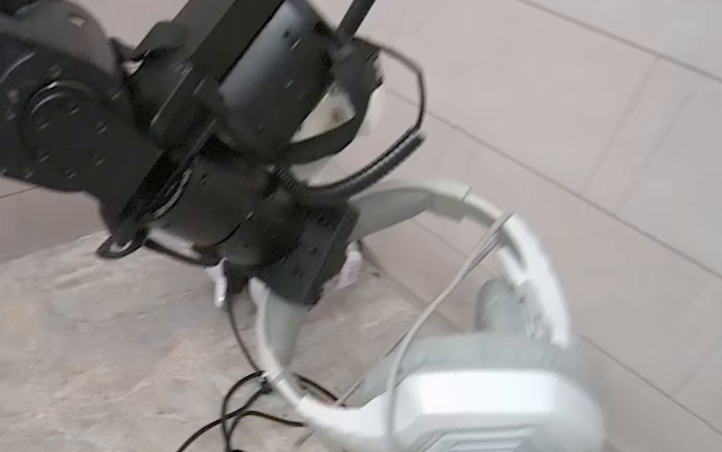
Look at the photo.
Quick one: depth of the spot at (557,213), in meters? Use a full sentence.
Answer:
The camera sees the spot at (557,213) at a depth of 0.730 meters.
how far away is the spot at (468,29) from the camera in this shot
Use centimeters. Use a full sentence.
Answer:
The spot at (468,29) has a depth from the camera of 75.2 centimeters.
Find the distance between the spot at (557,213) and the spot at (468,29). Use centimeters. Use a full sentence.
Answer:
The vector from the spot at (557,213) to the spot at (468,29) has a length of 21.0 centimeters.
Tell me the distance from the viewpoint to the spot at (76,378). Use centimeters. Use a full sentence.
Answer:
The range from the camera to the spot at (76,378) is 56.7 centimeters.
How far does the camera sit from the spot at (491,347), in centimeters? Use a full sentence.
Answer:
The spot at (491,347) lies at roughly 30.9 centimeters from the camera.
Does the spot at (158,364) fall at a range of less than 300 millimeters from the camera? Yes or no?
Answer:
No.
